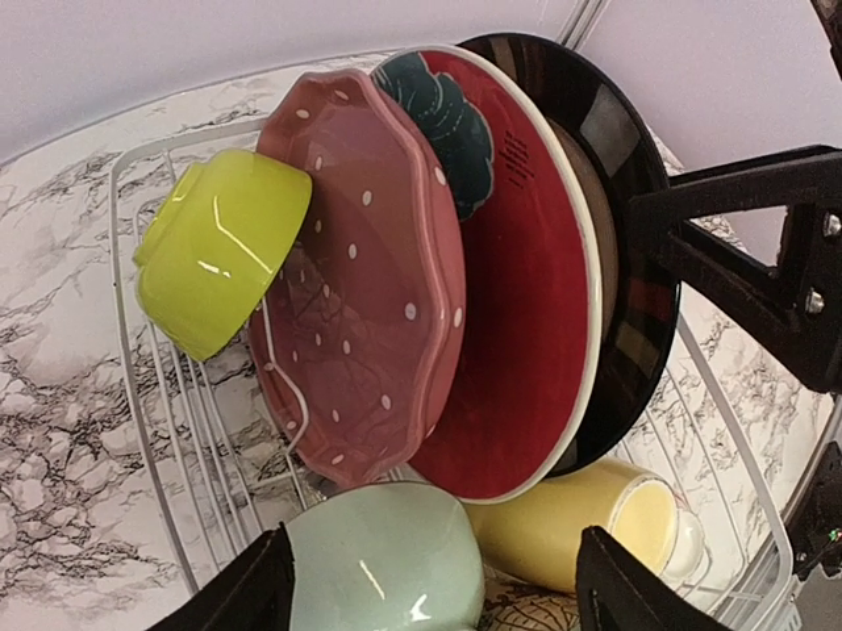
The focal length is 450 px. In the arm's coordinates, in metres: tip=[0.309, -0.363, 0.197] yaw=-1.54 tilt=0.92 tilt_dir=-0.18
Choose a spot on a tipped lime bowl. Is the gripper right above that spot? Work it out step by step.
Tipped lime bowl: at (217, 250)
Where the gripper would land: (381, 543)
Gap right in the image ≈ -0.076 m
Gap up in the image ≈ 0.107 m
Image right, in the arm's axes = (cos(yaw), sin(yaw)) = (cos(-1.54), sin(-1.54)) = (0.031, -1.000)
Image up, in the arm's axes = (-sin(yaw), cos(yaw)) = (1.000, 0.031)
Move = gap right × image right + gap up × image up = -0.076 × (0.031, -1.000) + 0.107 × (1.000, 0.031) = (0.105, 0.079) m
New position = tip + move = (0.309, -0.363) + (0.105, 0.079) = (0.414, -0.284) m
Length of the move = √(0.105² + 0.079²) = 0.131 m
Lined up (within 0.02 m)? 0.131 ≥ 0.02, so no
